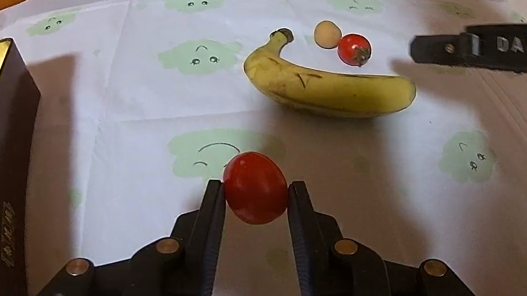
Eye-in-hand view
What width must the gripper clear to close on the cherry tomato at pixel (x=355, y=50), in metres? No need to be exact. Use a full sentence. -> The width of the cherry tomato at pixel (x=355, y=50) is 0.03 meters.
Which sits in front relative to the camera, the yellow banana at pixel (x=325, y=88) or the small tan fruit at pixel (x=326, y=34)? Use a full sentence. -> The yellow banana at pixel (x=325, y=88) and the small tan fruit at pixel (x=326, y=34) differ in depth, and the closer of them is the yellow banana.
